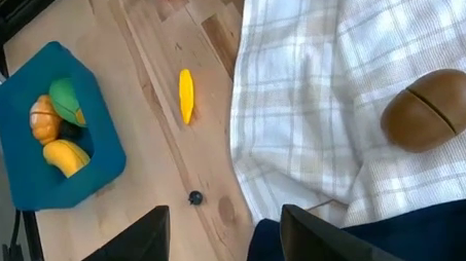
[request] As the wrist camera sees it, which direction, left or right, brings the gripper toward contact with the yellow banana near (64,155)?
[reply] left
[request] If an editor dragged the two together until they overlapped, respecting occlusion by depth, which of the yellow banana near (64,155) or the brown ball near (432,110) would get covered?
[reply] the yellow banana
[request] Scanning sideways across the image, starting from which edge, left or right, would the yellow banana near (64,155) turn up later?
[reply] right
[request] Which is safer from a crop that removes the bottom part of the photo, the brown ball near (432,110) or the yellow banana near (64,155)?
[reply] the brown ball
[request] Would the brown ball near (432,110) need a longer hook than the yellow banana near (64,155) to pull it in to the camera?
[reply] no
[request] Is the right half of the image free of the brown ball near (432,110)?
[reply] no
